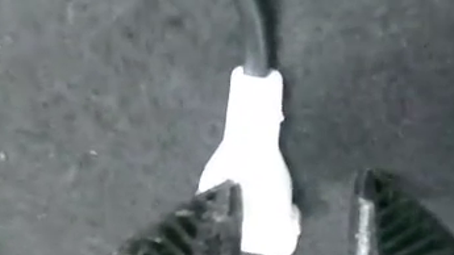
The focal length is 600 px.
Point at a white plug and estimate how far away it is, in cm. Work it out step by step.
Position in the image: (246, 158)
Opposite edges: (199, 184), (288, 173)
Span in pixels = √((288 − 199)² + (184 − 173)²) = 90 px
Real span ≈ 1.9 cm
Depth = focal length × real span ÷ span in pixels = 600 × 1.9 ÷ 90 = 12.7 cm
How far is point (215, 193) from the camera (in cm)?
11.7
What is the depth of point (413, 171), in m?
0.118
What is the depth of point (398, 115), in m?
0.111
